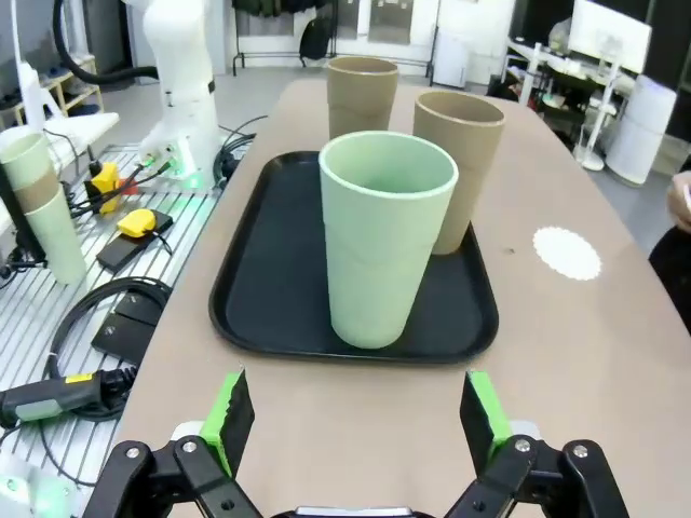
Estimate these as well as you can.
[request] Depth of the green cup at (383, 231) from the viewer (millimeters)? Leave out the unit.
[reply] 223
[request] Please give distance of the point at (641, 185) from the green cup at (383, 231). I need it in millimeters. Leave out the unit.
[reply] 3397
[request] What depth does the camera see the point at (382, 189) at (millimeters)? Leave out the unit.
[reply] 290
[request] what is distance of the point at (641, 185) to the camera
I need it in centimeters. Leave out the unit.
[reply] 252.2
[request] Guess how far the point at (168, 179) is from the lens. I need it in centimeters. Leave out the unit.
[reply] 73.8
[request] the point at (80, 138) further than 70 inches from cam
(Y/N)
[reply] N.
